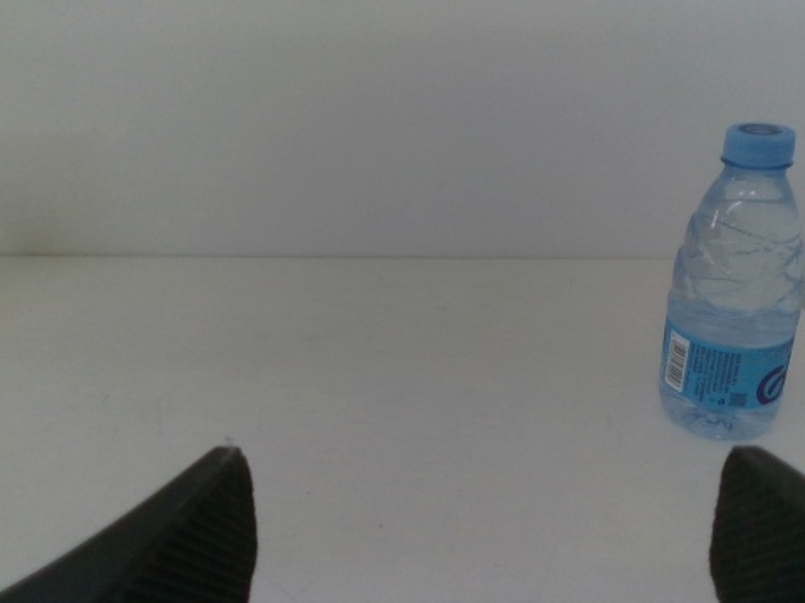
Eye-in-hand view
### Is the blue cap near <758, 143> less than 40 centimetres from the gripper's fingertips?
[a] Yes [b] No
a

